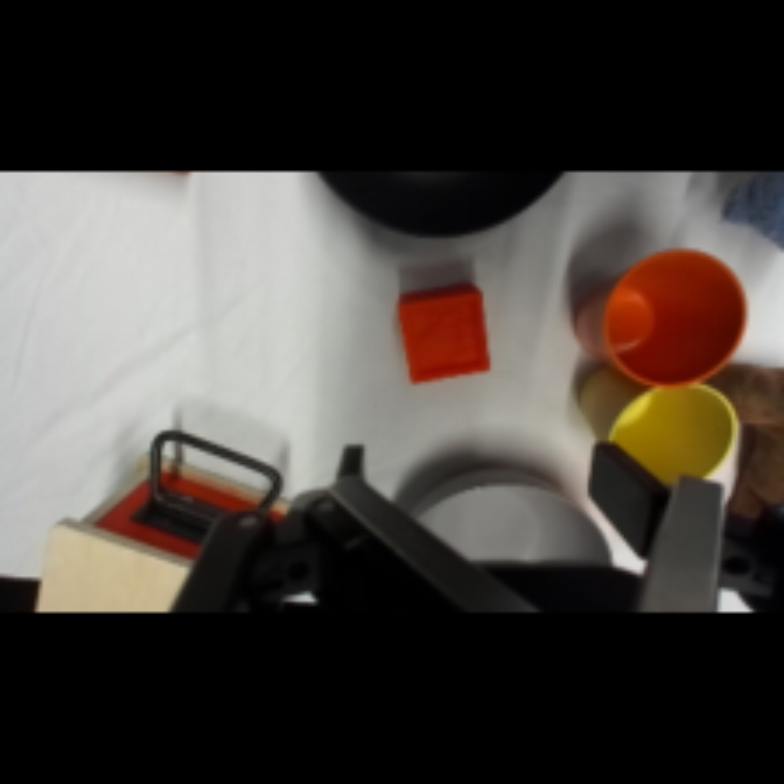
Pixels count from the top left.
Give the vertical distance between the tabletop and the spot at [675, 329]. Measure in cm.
Roughly 3.4 cm.
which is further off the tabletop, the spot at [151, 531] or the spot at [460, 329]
The spot at [151, 531].
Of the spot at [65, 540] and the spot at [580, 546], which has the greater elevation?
The spot at [65, 540].
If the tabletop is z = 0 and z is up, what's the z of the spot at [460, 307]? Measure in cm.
Roughly 5.0 cm.
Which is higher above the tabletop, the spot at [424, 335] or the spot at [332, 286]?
The spot at [424, 335].
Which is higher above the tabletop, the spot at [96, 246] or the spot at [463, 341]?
The spot at [463, 341].
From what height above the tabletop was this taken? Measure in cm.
Roughly 33.6 cm.
